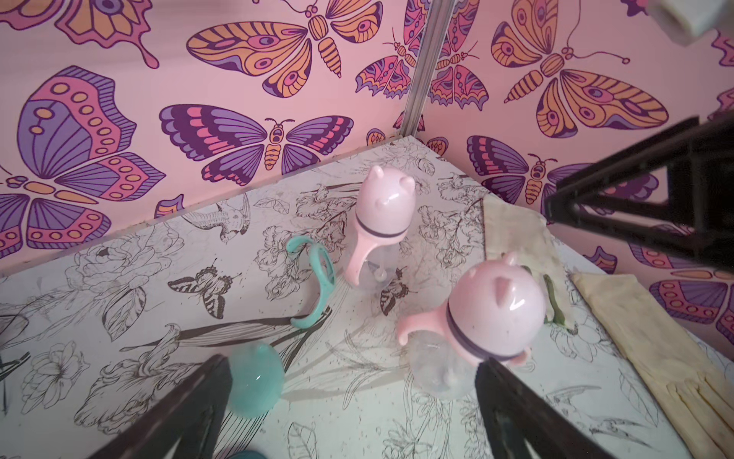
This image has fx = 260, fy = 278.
Q: I need to know: is the table at [119, 278] over 200 millimetres from the camera? Write 1 for yes and 0 for no.
A: 1
Q: i need the depth for the teal cap at [254, 378]
Give it in mm.
A: Estimated at 260 millimetres.
Q: Could you estimate how far the spot at pixel [277, 186] is from the camera in mm?
A: Approximately 521 millimetres.
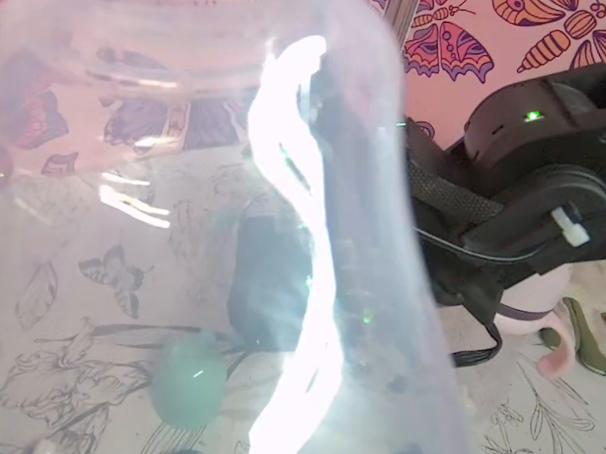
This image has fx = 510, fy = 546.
Q: I need to know: is the spot at pixel [511, 452] over 200 millimetres from the camera? Write 1 for yes and 0 for no.
A: 1
Q: i need the depth for the spot at pixel [488, 385]
Give it in mm.
A: Estimated at 537 millimetres.
Q: Could you estimate how far the spot at pixel [586, 93] is from the camera in mm?
A: Approximately 253 millimetres.
